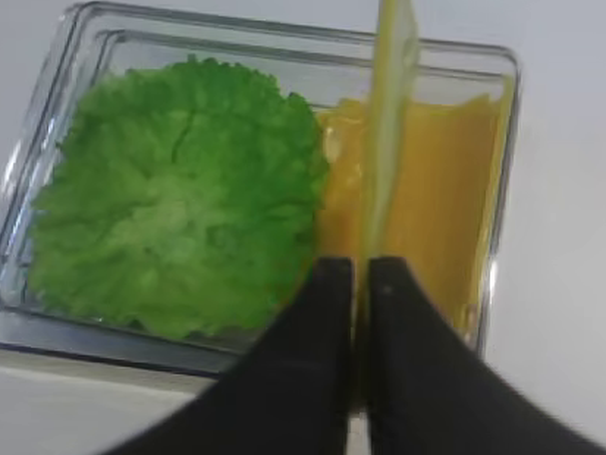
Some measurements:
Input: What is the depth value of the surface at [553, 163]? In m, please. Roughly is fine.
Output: Roughly 0.32 meters from the viewpoint.
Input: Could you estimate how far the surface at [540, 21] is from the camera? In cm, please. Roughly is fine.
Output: Close to 34 centimeters.
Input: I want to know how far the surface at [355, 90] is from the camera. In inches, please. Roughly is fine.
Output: 12 inches, roughly.
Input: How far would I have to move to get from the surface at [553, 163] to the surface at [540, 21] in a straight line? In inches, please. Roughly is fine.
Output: 3 inches or so.
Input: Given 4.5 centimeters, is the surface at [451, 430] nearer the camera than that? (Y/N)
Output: N
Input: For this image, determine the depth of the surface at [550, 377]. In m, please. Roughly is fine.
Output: Close to 0.30 meters.
